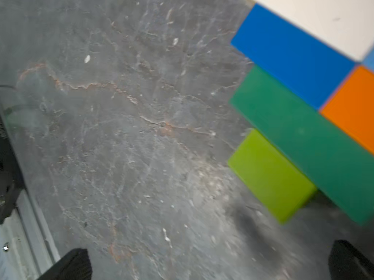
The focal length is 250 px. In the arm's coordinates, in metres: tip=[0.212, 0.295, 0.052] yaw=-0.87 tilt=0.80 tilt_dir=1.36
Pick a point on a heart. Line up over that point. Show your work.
Heart: at (371, 80)
Going straight down, the gripper lands at: (247, 241)
Offset right in the picture ≈ 0.057 m
Offset up in the picture ≈ 0.060 m
Picture right, in the arm's axes = (cos(yaw), sin(yaw)) = (cos(-0.87), sin(-0.87)) = (0.645, -0.764)
Picture up, in the arm's axes = (-sin(yaw), cos(yaw)) = (0.764, 0.645)
Move = offset right × picture right + offset up × picture up = 0.057 × (0.645, -0.764) + 0.060 × (0.764, 0.645) = (0.083, -0.005) m
Target = tip + move = (0.212, 0.295) + (0.083, -0.005) = (0.295, 0.290) m
Distance to move = √(0.083² + (-0.005)²) = 0.083 m
Lined up before the move (within 0.02 m)? 0.083 ≥ 0.02, so no
